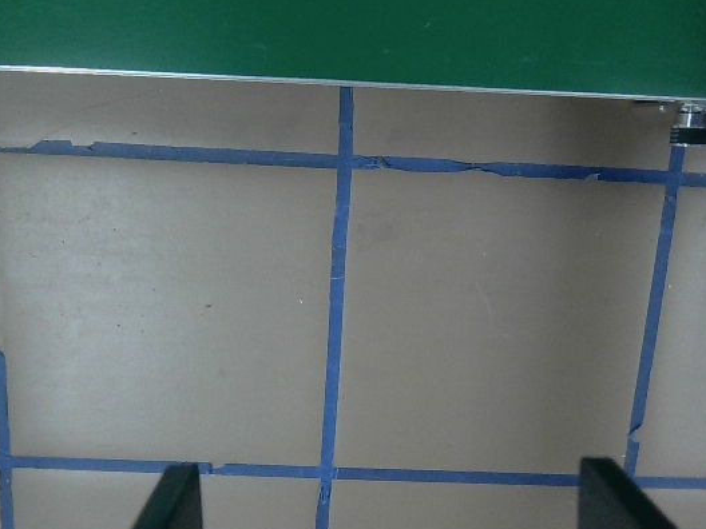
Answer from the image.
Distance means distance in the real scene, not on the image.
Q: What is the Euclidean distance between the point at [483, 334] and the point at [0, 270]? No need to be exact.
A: 35 cm
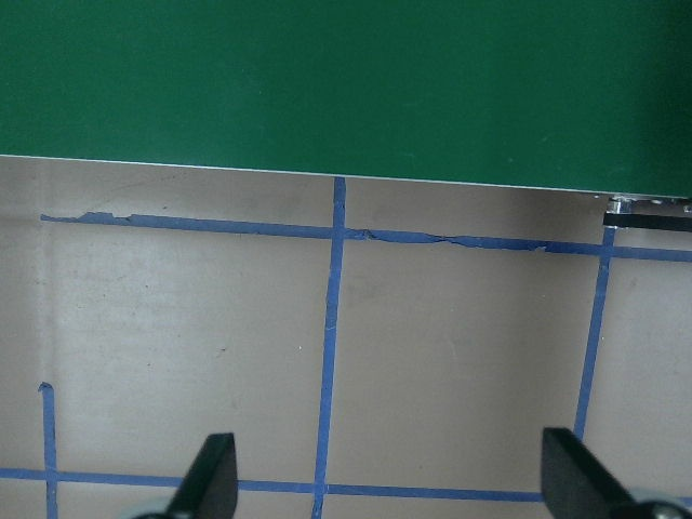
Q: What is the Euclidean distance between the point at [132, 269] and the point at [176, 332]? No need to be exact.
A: 7 cm
